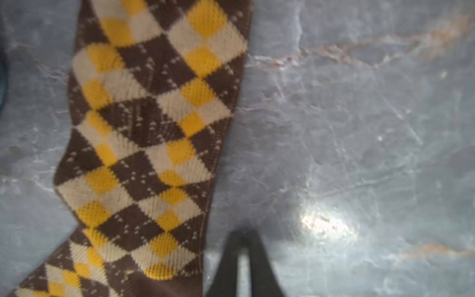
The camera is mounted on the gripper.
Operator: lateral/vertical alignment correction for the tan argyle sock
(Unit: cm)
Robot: Left: 3.5 centimeters / up: 8.8 centimeters
